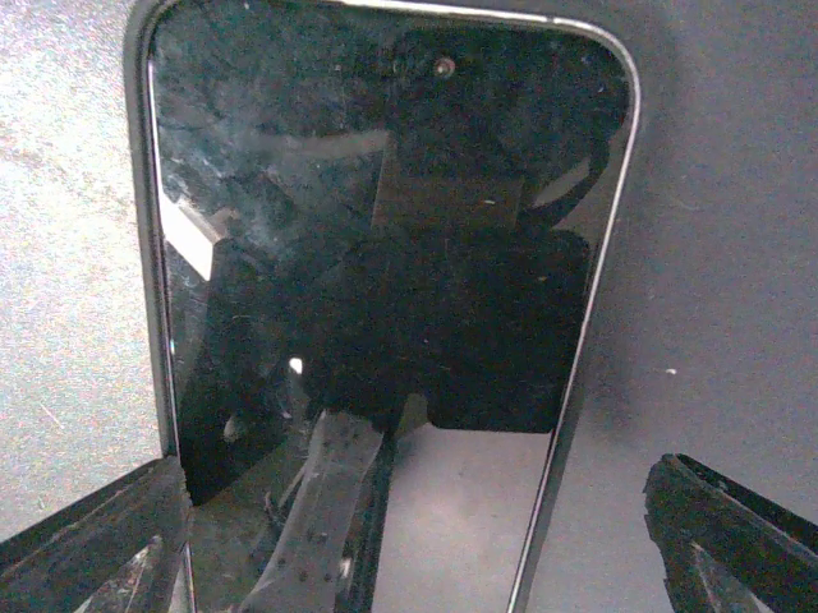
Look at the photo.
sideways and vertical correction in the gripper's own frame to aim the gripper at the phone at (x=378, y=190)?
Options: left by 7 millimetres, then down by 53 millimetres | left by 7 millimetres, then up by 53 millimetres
left by 7 millimetres, then up by 53 millimetres
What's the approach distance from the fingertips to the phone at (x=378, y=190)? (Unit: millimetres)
13 millimetres
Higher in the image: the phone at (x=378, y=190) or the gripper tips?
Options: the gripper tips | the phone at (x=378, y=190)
the phone at (x=378, y=190)
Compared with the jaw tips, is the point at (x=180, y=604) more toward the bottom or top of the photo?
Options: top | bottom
bottom
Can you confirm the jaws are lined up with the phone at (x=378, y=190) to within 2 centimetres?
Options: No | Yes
No
